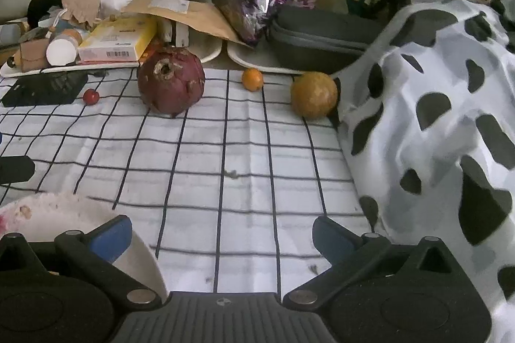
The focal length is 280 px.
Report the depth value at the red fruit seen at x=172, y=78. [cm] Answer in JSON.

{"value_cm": 27}

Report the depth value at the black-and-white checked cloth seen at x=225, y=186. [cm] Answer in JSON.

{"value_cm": 25}

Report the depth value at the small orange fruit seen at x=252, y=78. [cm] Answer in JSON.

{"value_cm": 34}

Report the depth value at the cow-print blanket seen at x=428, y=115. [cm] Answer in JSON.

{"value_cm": 22}

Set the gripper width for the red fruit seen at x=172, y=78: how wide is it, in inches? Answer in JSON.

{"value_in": 3}

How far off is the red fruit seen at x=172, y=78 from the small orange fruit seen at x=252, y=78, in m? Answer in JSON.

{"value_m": 0.11}

